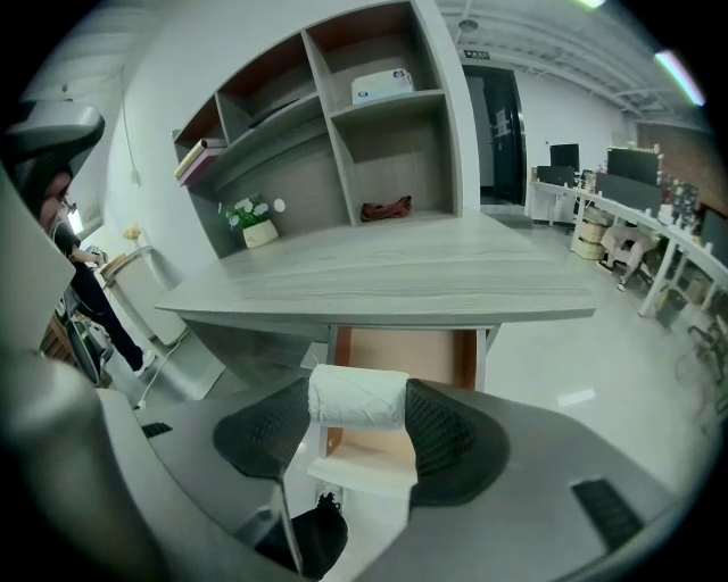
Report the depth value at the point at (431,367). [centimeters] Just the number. 22.5
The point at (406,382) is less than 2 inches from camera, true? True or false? false
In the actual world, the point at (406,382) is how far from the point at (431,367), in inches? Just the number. 6.3
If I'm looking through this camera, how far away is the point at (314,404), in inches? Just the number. 3.6
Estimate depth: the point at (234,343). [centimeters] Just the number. 64.3
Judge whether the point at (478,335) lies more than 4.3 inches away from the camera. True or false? true
